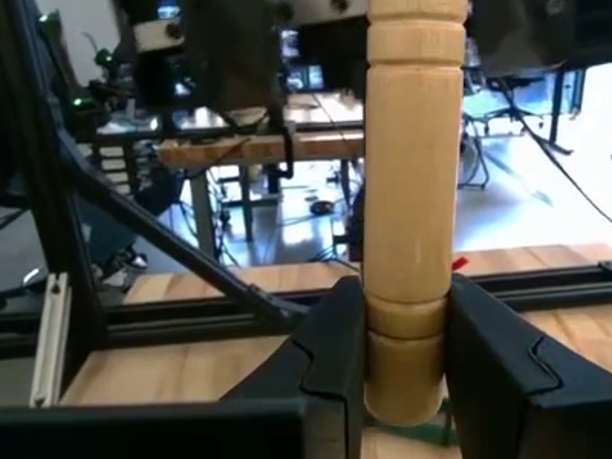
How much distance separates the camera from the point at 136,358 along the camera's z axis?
610mm

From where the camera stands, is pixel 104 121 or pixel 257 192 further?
pixel 257 192

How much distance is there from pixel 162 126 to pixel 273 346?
4.241 feet

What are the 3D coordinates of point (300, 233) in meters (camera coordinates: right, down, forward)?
(-0.019, 0.019, 2.676)

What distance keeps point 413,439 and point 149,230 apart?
0.353 metres

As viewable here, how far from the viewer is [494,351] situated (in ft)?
0.221

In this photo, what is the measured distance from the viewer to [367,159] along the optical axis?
88 millimetres

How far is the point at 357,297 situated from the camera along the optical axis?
0.305 feet

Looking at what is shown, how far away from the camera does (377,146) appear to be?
8.5 cm

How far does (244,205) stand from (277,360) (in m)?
2.760

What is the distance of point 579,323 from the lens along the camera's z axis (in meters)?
0.586

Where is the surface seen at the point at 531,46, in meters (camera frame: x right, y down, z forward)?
(0.067, -0.055, 0.140)

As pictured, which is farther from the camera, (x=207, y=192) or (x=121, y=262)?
(x=121, y=262)

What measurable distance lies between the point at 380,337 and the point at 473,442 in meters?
0.024

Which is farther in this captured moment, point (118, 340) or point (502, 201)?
point (502, 201)

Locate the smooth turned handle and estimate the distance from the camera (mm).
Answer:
[415,175], 82 mm

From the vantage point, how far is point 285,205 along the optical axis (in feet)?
10.039

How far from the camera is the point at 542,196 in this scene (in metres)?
3.214
